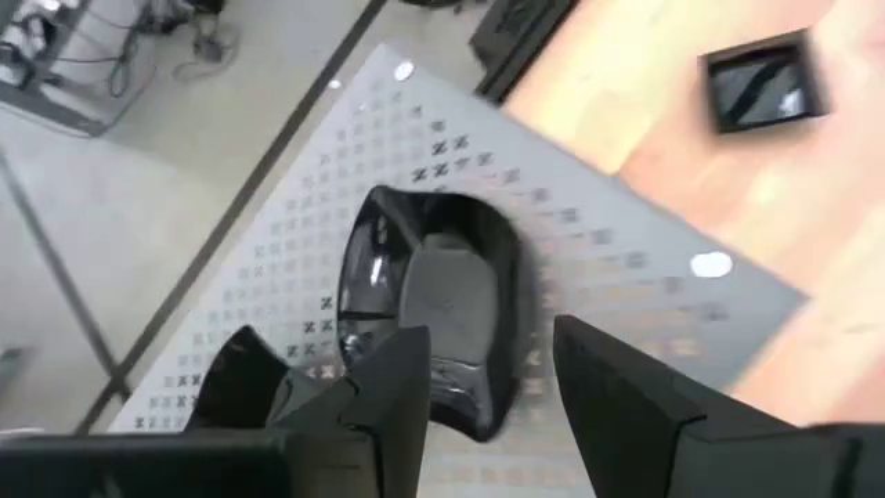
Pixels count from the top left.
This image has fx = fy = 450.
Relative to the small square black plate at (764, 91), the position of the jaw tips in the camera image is lower.
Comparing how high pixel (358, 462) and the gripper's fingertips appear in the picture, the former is lower.
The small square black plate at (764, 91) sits 0.31 meters from the gripper's fingertips.
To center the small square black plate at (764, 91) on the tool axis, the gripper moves 0.20 meters to the right and 0.06 meters up.
